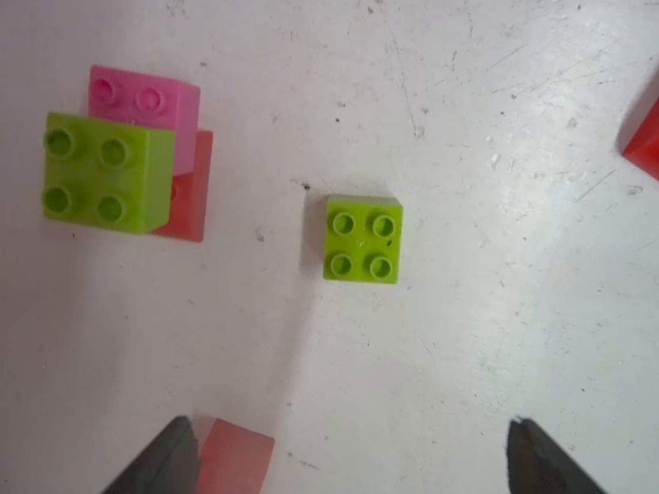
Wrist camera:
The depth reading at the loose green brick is 166 millimetres.
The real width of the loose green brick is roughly 31 millimetres.
